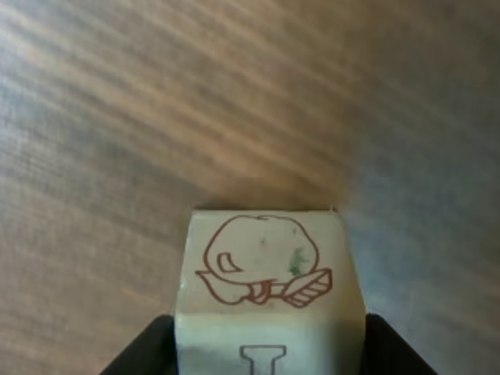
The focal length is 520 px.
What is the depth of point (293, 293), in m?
0.088
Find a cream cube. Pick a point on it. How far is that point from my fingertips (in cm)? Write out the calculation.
Where the fingertips would meet: at (268, 341), depth ≈ 9.5 cm
Cream cube: at (268, 303), depth ≈ 8.6 cm
Forward = object depth - fingertip depth = 8.6 - 9.5 = -0.9 cm
Right of the fingertips ≈ 0.0 cm
Down from the fingertips ≈ -1.0 cm
Total distance = sqrt(forward^2 + right^2 + down^2) = sqrt((-0.9)^2 + 0.0^2 + (-1.0)^2) = 1.3 cm
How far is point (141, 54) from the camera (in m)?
0.088
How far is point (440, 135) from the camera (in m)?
0.098
